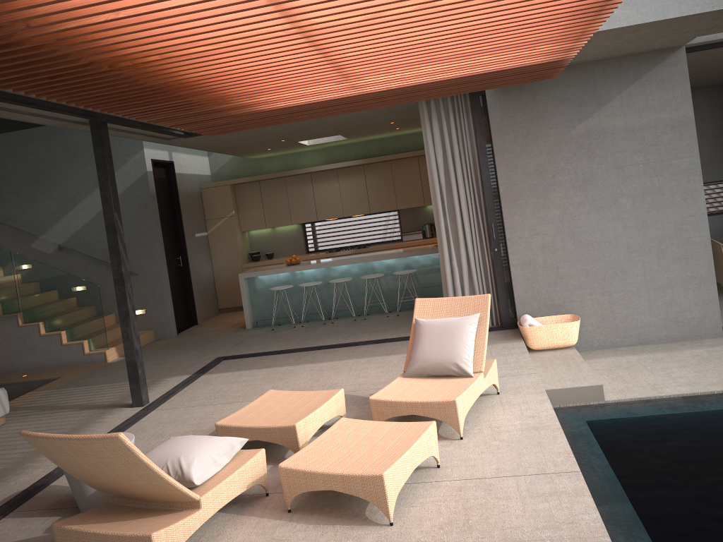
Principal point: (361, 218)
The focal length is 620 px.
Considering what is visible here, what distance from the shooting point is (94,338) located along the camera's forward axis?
355 inches

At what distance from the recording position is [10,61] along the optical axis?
3.45 meters

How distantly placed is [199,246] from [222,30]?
8.77m

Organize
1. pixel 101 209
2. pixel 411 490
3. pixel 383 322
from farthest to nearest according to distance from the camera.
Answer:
pixel 101 209 → pixel 383 322 → pixel 411 490

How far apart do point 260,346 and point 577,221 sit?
4.41m

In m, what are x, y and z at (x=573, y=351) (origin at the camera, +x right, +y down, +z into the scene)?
(2.28, 1.43, 6.70)

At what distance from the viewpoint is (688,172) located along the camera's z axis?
693 cm

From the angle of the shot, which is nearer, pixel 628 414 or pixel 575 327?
pixel 628 414

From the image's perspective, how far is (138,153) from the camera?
10.2m

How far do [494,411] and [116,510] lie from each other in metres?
2.76

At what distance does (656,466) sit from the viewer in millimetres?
4222

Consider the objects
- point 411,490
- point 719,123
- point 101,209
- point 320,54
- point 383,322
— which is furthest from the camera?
point 719,123

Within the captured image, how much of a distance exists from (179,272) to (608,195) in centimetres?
739

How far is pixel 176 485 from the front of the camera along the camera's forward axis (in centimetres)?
320

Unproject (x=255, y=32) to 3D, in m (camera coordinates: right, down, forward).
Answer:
(-0.60, -1.06, 3.57)

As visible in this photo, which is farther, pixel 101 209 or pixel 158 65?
pixel 101 209

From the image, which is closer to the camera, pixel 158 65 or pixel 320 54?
pixel 158 65

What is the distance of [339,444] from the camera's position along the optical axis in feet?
12.8

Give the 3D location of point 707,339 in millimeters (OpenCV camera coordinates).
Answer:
(3866, 1345, 6964)

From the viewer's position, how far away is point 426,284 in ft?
32.0

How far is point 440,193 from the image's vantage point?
25.7ft

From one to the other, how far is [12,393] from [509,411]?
279 inches

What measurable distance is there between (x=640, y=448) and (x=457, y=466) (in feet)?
5.01
